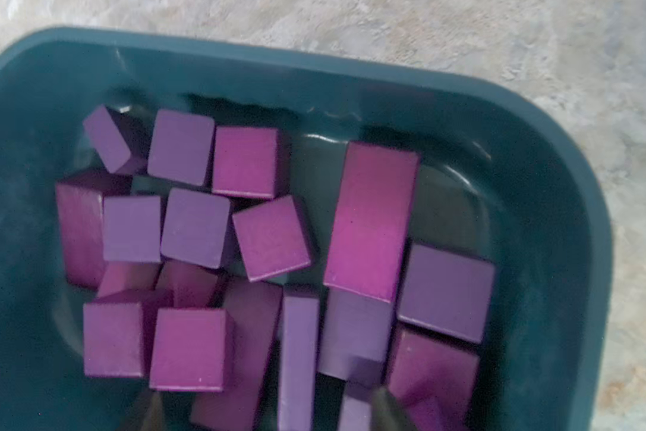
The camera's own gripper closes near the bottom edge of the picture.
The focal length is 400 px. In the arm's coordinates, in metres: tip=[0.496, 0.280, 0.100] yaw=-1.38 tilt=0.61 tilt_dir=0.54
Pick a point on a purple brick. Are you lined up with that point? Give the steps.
Purple brick: at (378, 184)
Spot straight below the gripper: (312, 345)
Gap right in the picture: about 0.025 m
Gap up in the picture: about 0.054 m
Picture right, in the arm's axes = (cos(yaw), sin(yaw)) = (cos(-1.38), sin(-1.38)) = (0.190, -0.982)
Picture up, in the arm's axes = (-sin(yaw), cos(yaw)) = (0.982, 0.190)
Move = gap right * picture right + gap up * picture up = 0.025 * (0.190, -0.982) + 0.054 * (0.982, 0.190) = (0.058, -0.014) m
Goal = tip + move = (0.496, 0.280) + (0.058, -0.014) = (0.554, 0.266) m
Length of the move = sqrt(0.058^2 + (-0.014)^2) = 0.060 m
Lined up (within 0.02 m)? 0.060 >= 0.02, so no
